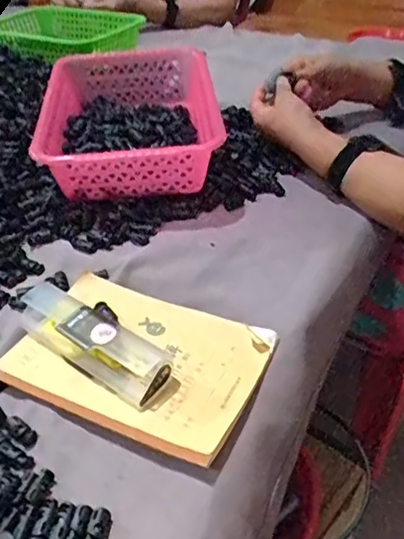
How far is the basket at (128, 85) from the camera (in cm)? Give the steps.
Opposite edges: (32, 136), (227, 136)
Real span: about 26.0 cm
Span in the image = 227 - 32 = 195 px
Focal length: about 550 px
Distance = focal length * real span / span in the image = 550 * 26.0 / 195 = 73.3 cm
